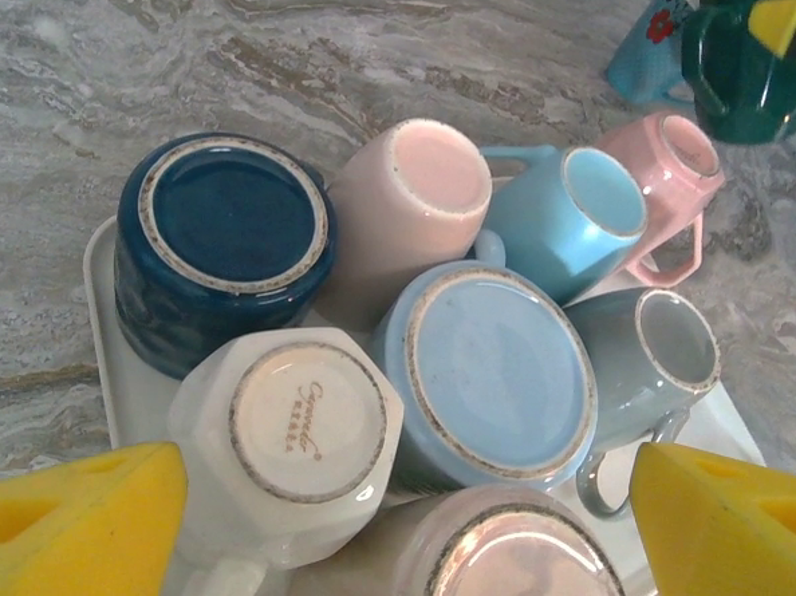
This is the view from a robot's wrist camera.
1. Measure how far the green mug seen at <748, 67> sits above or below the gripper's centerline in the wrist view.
up: 4.7 centimetres
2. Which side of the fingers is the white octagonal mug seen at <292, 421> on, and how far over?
left: 3.3 centimetres
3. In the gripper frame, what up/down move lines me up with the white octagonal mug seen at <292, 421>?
down: 3.0 centimetres
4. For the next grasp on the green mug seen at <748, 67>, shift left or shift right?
right
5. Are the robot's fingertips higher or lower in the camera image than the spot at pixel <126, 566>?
higher
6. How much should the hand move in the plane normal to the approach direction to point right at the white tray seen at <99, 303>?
left: 14.4 centimetres, down: 4.6 centimetres
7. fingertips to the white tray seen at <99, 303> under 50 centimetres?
yes
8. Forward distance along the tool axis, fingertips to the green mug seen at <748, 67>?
31.0 centimetres
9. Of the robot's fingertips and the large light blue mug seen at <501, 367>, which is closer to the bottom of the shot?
the robot's fingertips
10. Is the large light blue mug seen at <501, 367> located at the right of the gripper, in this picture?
yes
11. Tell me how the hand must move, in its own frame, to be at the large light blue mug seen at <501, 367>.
right: 4.0 centimetres, down: 5.7 centimetres, forward: 11.3 centimetres
